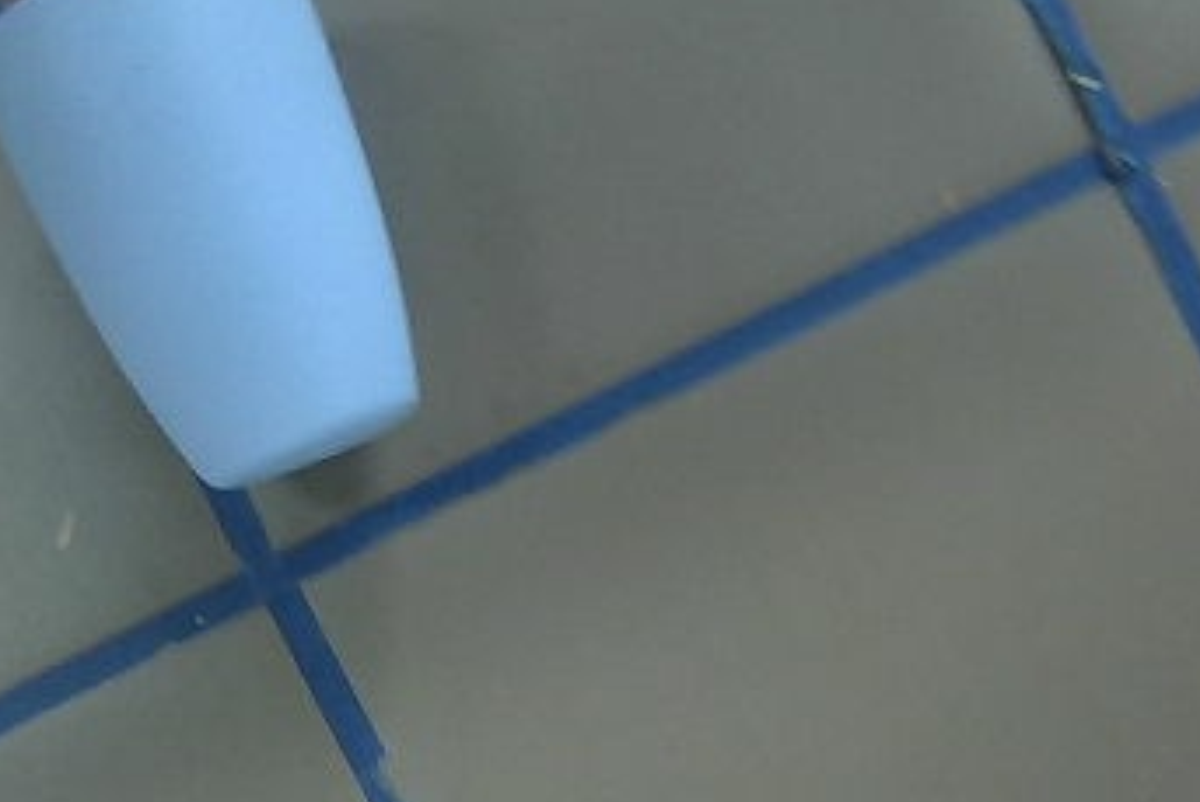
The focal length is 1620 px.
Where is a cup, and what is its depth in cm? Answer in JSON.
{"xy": [162, 99], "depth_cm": 33.8}
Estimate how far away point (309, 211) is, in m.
0.354
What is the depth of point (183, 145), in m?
0.340
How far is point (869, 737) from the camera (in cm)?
41.4
